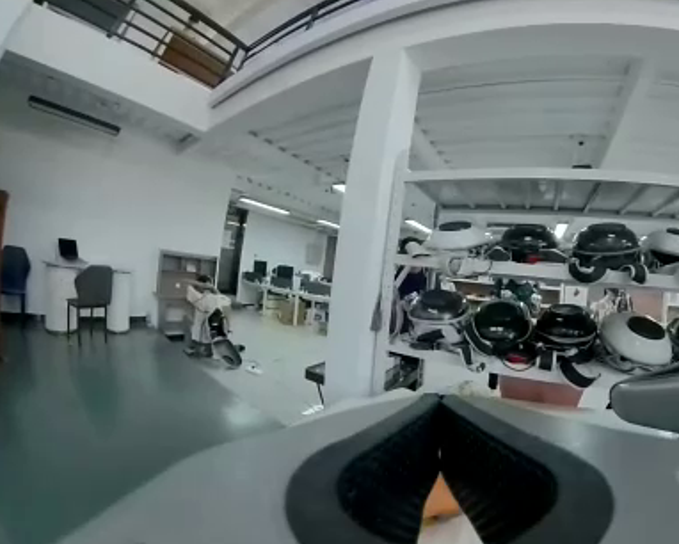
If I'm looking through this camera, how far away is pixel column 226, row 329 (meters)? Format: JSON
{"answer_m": 3.69}
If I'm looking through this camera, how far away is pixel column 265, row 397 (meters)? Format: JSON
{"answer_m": 2.69}
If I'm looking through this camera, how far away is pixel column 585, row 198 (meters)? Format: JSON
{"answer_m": 0.94}
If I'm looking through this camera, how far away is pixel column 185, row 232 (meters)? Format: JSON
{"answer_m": 4.05}
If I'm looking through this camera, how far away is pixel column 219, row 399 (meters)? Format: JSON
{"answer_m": 2.12}
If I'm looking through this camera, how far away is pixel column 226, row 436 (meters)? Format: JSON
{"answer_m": 1.63}
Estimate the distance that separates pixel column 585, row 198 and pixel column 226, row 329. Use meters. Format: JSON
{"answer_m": 4.05}
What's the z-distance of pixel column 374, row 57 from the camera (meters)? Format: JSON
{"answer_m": 1.36}
